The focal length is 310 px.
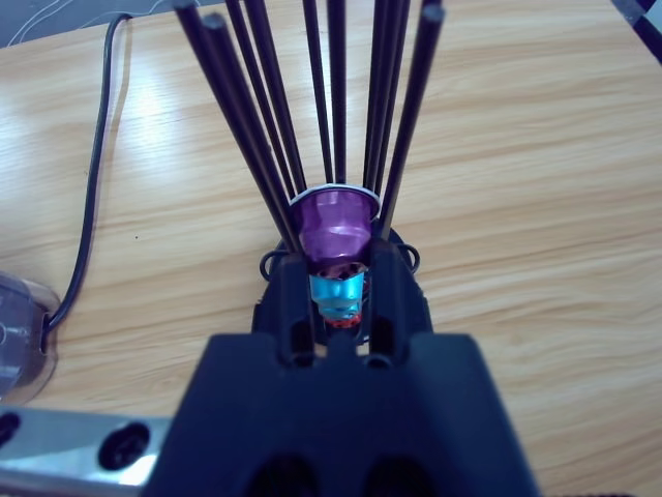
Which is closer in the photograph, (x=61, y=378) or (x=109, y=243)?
(x=61, y=378)

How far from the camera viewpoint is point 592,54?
12.65 inches

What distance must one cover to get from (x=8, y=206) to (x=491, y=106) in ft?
1.501

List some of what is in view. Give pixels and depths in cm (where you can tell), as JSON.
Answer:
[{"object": "dark cable", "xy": [98, 155]}, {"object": "blue capsule", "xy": [340, 293]}, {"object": "shiny purple capsule", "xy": [333, 222], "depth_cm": 10.7}]

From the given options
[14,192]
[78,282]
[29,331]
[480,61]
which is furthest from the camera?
[480,61]

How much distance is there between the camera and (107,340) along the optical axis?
0.227 metres

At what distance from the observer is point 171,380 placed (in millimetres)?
217

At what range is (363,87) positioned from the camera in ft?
1.000

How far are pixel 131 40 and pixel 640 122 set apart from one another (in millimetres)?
540

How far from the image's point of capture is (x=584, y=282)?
0.781 feet

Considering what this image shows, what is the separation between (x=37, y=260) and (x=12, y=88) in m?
0.231

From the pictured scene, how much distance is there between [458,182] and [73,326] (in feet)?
1.084

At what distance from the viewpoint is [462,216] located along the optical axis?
0.845ft

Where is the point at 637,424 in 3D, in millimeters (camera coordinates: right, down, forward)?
(206, 111, 204)

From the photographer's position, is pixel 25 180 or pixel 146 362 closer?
pixel 146 362

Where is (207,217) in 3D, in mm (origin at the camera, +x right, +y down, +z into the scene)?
(-112, -38, 260)

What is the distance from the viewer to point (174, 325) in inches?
9.07

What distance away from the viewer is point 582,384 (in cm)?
21.4
